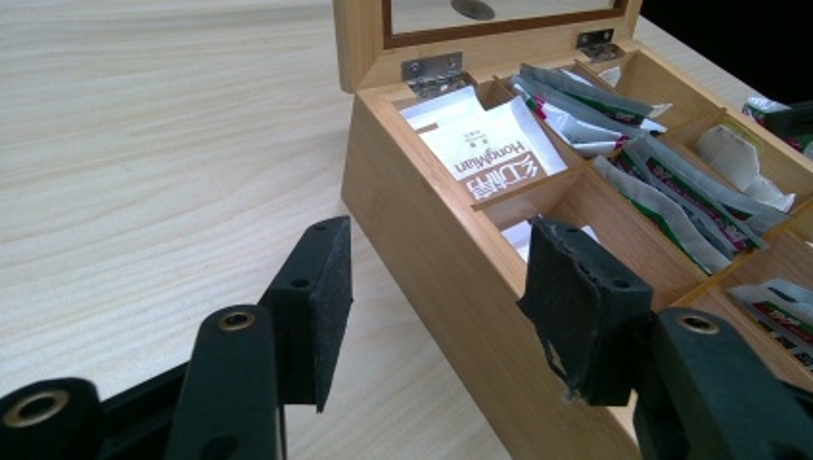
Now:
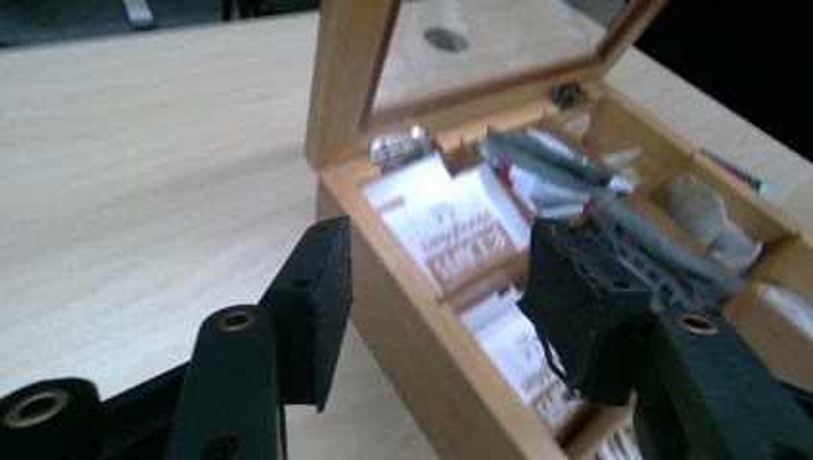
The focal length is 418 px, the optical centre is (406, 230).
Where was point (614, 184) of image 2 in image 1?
[646, 124]
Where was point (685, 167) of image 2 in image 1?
[718, 119]
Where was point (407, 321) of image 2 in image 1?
[440, 232]
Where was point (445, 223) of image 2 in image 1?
[478, 150]
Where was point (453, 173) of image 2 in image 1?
[486, 106]
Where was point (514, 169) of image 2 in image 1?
[547, 105]
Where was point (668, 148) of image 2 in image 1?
[699, 102]
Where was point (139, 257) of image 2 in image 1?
[170, 181]
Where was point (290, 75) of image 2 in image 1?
[319, 29]
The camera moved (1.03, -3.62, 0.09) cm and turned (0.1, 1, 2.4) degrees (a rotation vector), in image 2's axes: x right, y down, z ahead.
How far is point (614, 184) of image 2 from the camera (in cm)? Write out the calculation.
In image 1: (646, 124)
Lens distortion: small
Corrected for the turn = (646, 124) rotated by (-0.1, -1, -2.4) degrees = (632, 116)
Disparity in y = 116 - 184 = -68 px
Pixels from centre = 116 - 230 = -114 px
Depth = (focal length · move down - pixels from centre · move ahead) / disparity = (418 · (-3.62) - (-114) · 0.09) / (-68) = (-1513.16 - (-10.26)) / (-68) = -1502.9 / (-68) = 22.1 cm
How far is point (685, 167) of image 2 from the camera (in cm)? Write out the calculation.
In image 1: (718, 119)
Lens distortion: small
Corrected for the turn = (718, 119) rotated by (-0.1, -1, -2.4) degrees = (702, 109)
Disparity in y = 109 - 167 = -58 px
Pixels from centre = 109 - 230 = -121 px
Depth = (focal length · move down - pixels from centre · move ahead) / disparity = (418 · (-3.62) - (-121) · 0.09) / (-58) = (-1513.16 - (-10.89)) / (-58) = -1502.27 / (-58) = 25.9 cm
